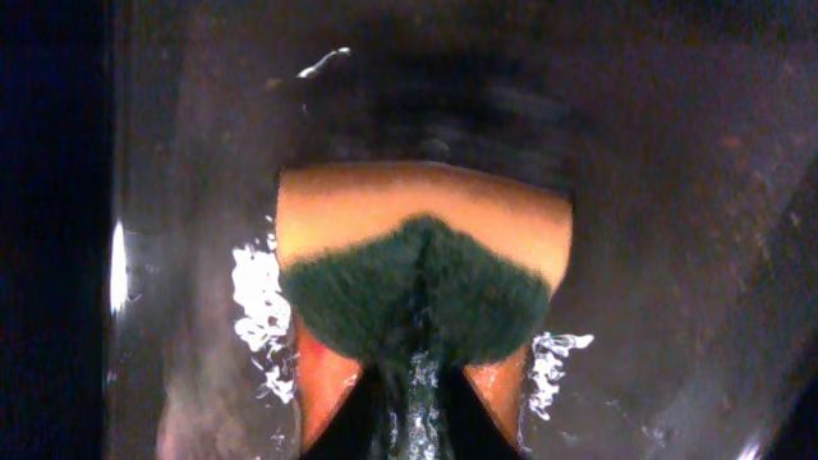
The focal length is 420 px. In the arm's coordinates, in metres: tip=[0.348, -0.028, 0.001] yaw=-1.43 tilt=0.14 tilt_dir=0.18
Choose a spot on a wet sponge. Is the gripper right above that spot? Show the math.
Wet sponge: pixel (422, 288)
Spot straight below the gripper: (409, 347)
Gap right in the image ≈ 0.002 m
Gap up in the image ≈ 0.028 m
Image right, in the arm's axes = (cos(yaw), sin(yaw)) = (cos(-1.43), sin(-1.43)) = (0.140, -0.990)
Image up, in the arm's axes = (-sin(yaw), cos(yaw)) = (0.990, 0.140)
Move = gap right × image right + gap up × image up = 0.002 × (0.140, -0.990) + 0.028 × (0.990, 0.140) = (0.028, 0.002) m
Target = tip + move = (0.348, -0.028) + (0.028, 0.002) = (0.376, -0.026) m
Distance to move = √(0.028² + 0.002²) = 0.028 m
Lined up (within 0.02 m)? 0.028 ≥ 0.02, so no
